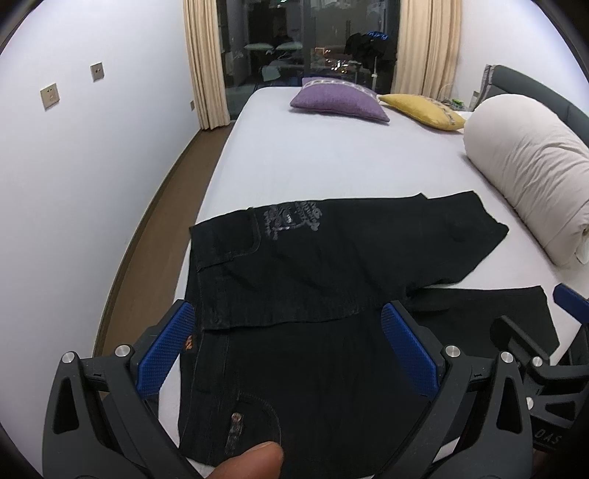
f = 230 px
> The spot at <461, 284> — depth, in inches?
roughly 13.5 in
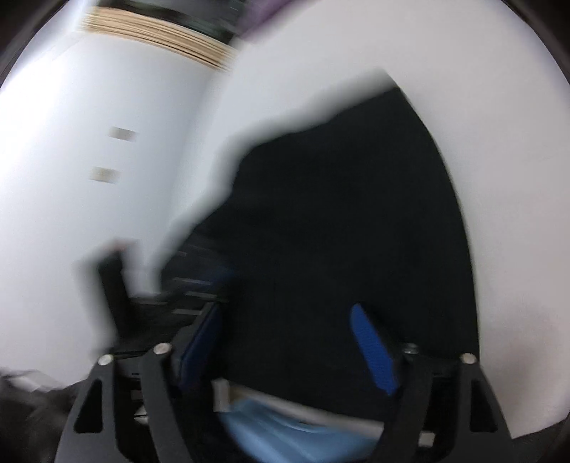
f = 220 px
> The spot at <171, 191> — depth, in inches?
roughly 50.3 in
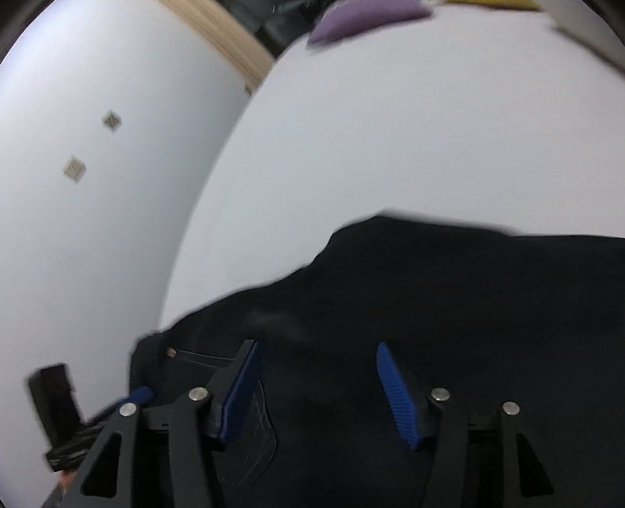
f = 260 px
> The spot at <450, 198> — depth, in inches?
roughly 5.3 in
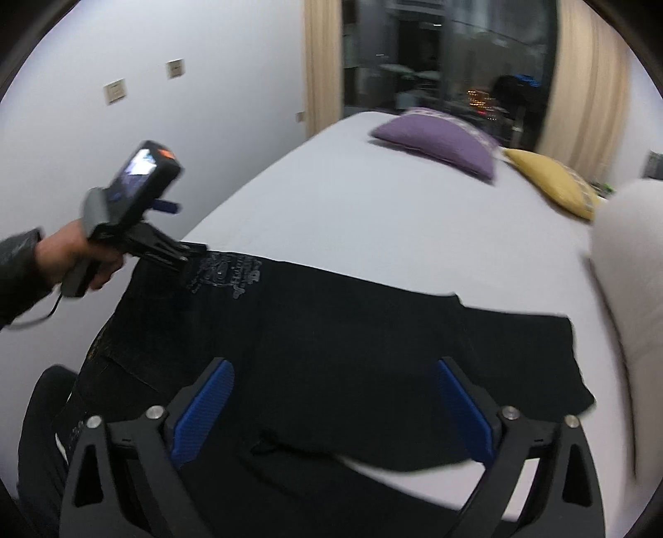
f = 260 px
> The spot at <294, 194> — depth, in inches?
roughly 19.0 in
